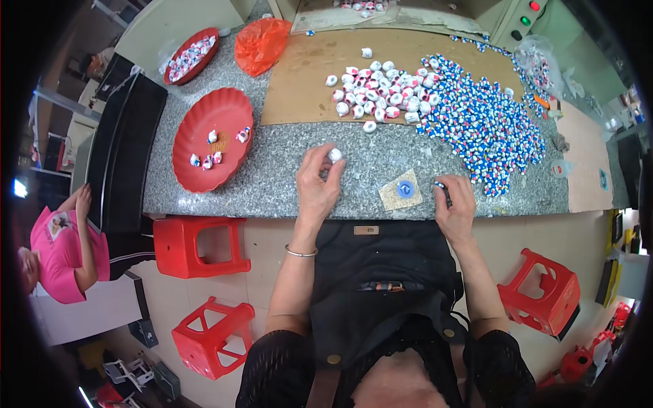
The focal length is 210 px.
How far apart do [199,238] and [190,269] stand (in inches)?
17.92

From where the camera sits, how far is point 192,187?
38.3cm

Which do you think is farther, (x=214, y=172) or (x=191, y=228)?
(x=191, y=228)

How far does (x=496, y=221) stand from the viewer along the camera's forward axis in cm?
94.1

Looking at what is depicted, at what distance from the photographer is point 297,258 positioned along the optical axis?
0.344 m

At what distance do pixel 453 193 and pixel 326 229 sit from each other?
300 millimetres

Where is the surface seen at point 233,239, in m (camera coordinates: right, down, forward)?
(-0.562, 0.207, 1.040)

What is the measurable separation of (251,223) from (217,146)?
845 millimetres

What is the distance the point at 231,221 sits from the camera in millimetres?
1046

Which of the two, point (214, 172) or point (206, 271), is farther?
point (206, 271)

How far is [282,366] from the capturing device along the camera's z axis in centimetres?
18.3

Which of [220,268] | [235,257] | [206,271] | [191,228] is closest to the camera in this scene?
[191,228]

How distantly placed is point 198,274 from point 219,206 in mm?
629

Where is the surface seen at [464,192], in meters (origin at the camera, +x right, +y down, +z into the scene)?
(0.211, -0.017, 0.298)

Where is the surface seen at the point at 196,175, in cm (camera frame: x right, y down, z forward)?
(-32.1, -6.0, 40.3)

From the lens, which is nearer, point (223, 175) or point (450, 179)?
point (450, 179)

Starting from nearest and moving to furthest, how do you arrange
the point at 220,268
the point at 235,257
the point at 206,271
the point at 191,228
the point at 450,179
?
the point at 450,179 < the point at 191,228 < the point at 206,271 < the point at 220,268 < the point at 235,257

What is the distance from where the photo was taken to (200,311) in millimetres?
1053

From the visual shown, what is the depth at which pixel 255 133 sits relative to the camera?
0.410 m

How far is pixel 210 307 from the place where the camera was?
1047mm

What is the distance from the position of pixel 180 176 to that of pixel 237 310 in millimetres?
1027

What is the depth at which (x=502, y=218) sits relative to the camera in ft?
3.025

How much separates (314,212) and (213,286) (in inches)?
51.81
